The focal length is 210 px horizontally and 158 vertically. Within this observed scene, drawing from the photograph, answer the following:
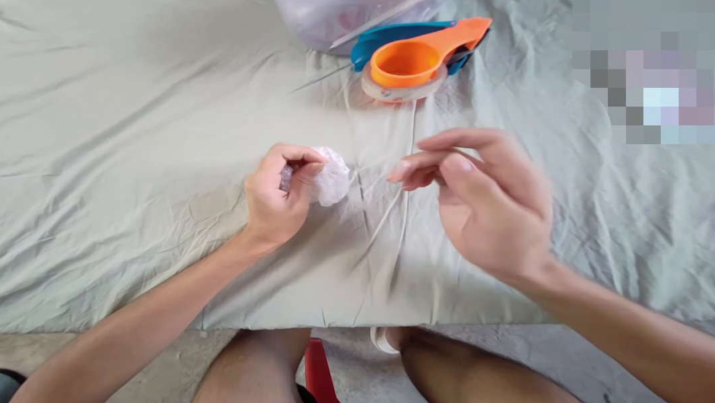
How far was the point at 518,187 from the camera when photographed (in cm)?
15.6

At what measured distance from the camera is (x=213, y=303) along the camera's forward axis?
0.675ft

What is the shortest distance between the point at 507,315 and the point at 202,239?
1.145ft

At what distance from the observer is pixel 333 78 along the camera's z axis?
0.319m

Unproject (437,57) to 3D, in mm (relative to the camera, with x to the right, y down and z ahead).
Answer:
(88, -225, 281)

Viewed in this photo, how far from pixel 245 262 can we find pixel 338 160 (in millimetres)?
168

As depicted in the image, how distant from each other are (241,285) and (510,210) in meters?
0.255

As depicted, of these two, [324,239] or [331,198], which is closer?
[331,198]

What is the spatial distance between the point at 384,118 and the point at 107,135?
41.3cm

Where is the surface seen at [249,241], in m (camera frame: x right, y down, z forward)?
(-0.103, 0.051, 0.184)

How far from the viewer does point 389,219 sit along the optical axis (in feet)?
0.883

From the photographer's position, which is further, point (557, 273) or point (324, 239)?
point (324, 239)

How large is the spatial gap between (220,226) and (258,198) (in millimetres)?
119

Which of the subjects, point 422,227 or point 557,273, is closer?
point 557,273

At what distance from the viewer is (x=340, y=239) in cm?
25.2

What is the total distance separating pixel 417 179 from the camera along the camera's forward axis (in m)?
0.182

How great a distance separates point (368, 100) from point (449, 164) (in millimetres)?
233

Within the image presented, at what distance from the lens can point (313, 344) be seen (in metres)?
0.611

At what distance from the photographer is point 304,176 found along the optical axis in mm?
185

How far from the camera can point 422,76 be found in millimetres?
275

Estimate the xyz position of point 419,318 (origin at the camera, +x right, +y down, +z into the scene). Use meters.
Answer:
(0.060, 0.162, 0.246)
